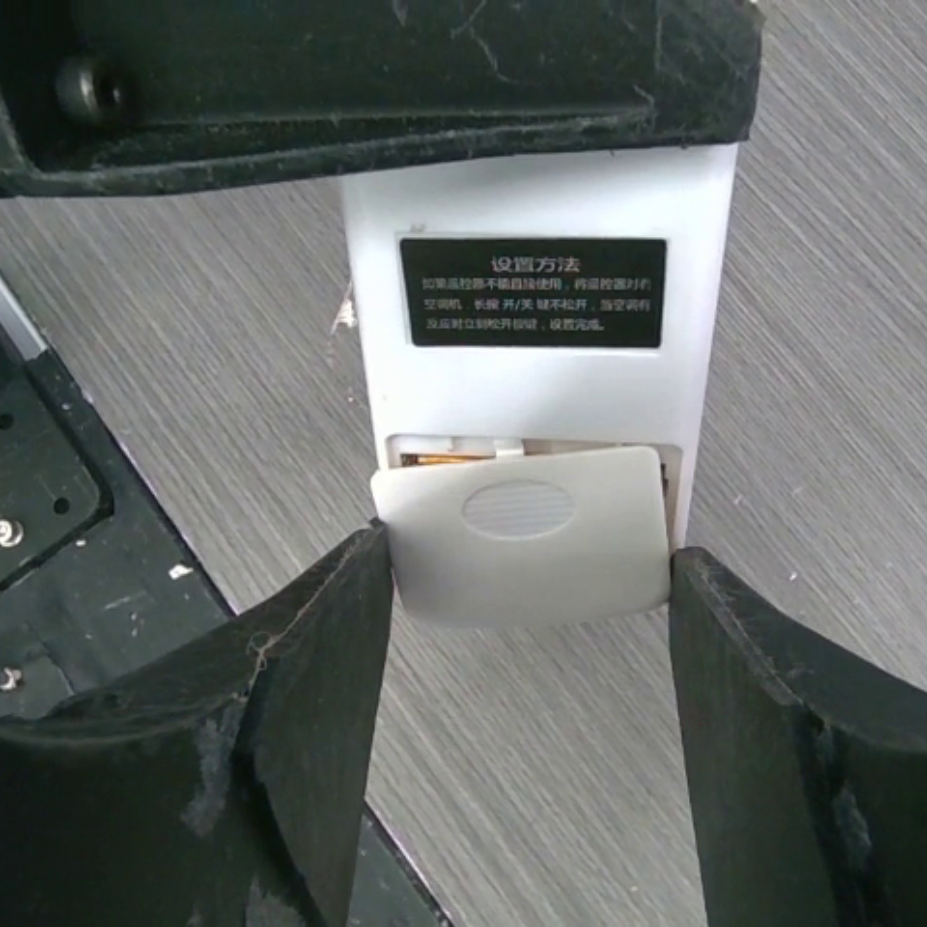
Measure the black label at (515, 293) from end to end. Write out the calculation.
Real size ~ 3.6 cm
Endpoints: (408, 293), (663, 293)
Apparent size = 663 - 408 = 255 px
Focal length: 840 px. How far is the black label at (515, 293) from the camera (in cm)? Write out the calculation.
Depth = focal length * real size / apparent size = 840 * 3.6 / 255 = 11.9 cm
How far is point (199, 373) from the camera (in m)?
0.323
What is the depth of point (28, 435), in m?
0.310
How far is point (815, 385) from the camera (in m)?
0.322
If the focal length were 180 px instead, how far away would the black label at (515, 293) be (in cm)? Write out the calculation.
Depth = focal length * real size / apparent size = 180 * 3.6 / 255 = 2.5 cm
